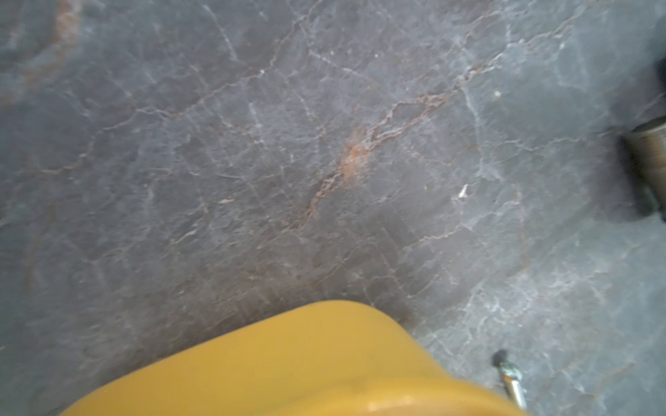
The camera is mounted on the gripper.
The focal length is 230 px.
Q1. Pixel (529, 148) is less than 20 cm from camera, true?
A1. Yes

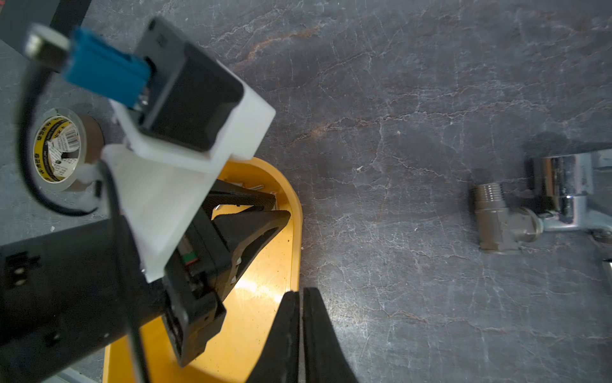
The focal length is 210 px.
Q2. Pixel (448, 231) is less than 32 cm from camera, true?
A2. Yes

